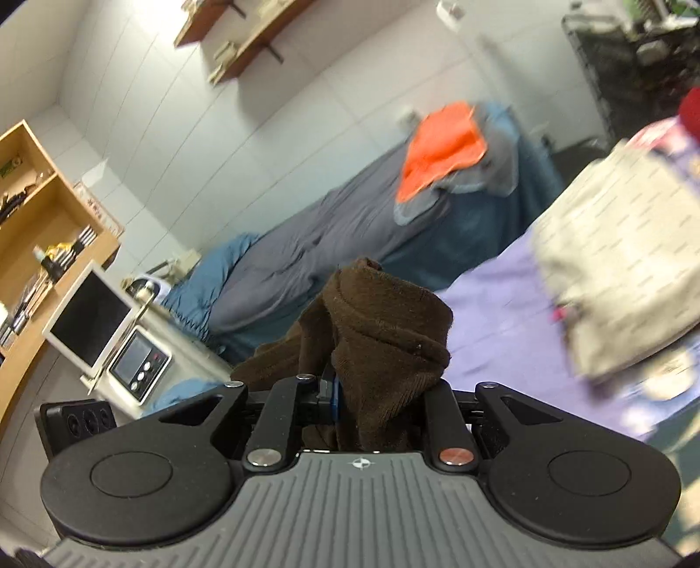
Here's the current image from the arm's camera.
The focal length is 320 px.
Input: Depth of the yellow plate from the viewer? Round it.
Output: I can't see the yellow plate here.
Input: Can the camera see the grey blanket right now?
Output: Yes
